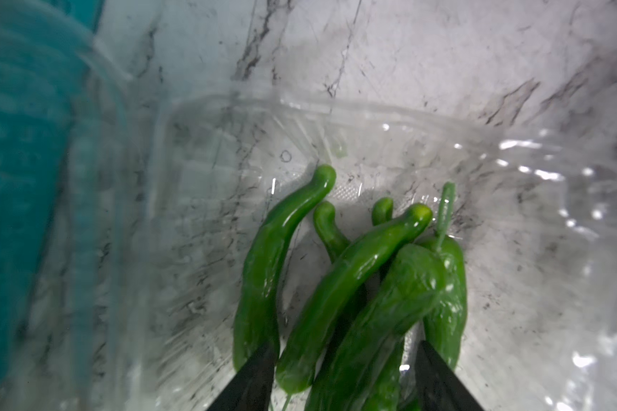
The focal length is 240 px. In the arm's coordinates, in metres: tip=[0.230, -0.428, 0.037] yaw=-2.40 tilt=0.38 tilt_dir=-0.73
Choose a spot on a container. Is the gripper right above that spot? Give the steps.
Container: pixel (544, 227)
Where the gripper would land: (338, 351)
Offset right in the picture ~ 0.092 m
Offset up in the picture ~ 0.044 m
Picture right, in the arm's axes = (cos(yaw), sin(yaw)) = (cos(-2.40), sin(-2.40)) = (-0.737, -0.675)
Picture up, in the arm's axes = (-sin(yaw), cos(yaw)) = (0.675, -0.737)
Move = offset right * picture right + offset up * picture up = 0.092 * (-0.737, -0.675) + 0.044 * (0.675, -0.737) = (-0.038, -0.095) m
Target = tip + move = (0.230, -0.428) + (-0.038, -0.095) = (0.192, -0.523) m
Distance to move = sqrt((-0.038)**2 + (-0.095)**2) = 0.102 m
Lined up (within 0.02 m)? 0.102 >= 0.02, so no
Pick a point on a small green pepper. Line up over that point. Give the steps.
Small green pepper: pixel (413, 286)
Where the gripper would land: (338, 351)
Offset right in the picture ~ 0.027 m
Offset up in the picture ~ 0.028 m
Picture right, in the arm's axes = (cos(yaw), sin(yaw)) = (cos(-2.40), sin(-2.40)) = (-0.737, -0.675)
Picture up, in the arm's axes = (-sin(yaw), cos(yaw)) = (0.675, -0.737)
Move = offset right * picture right + offset up * picture up = 0.027 * (-0.737, -0.675) + 0.028 * (0.675, -0.737) = (-0.001, -0.039) m
Target = tip + move = (0.230, -0.428) + (-0.001, -0.039) = (0.229, -0.467) m
Distance to move = sqrt((-0.001)**2 + (-0.039)**2) = 0.039 m
Lined up to begin with (within 0.02 m)? 0.039 >= 0.02, so no
